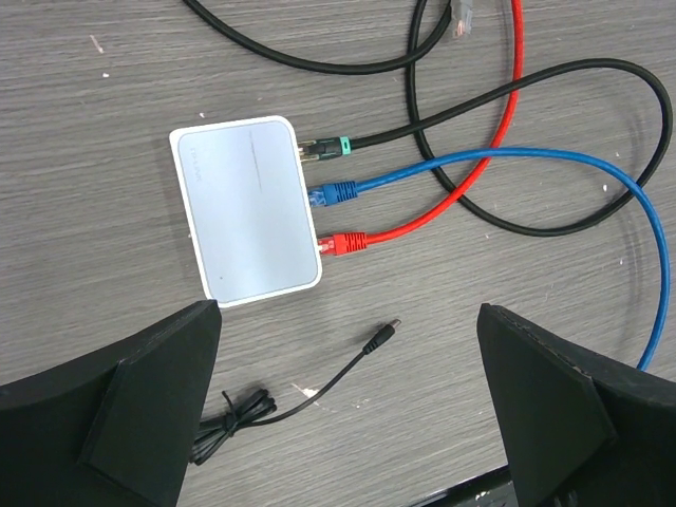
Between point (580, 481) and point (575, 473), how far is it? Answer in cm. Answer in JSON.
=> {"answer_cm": 0.2}
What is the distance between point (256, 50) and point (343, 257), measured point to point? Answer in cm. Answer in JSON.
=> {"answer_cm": 13.9}
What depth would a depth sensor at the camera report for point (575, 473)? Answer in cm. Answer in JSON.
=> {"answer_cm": 8.3}
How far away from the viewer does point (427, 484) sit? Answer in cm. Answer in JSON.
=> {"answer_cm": 32.4}
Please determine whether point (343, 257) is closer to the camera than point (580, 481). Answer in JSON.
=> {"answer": false}
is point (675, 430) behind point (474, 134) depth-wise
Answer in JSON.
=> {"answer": false}
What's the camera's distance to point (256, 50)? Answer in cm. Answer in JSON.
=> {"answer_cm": 27.9}
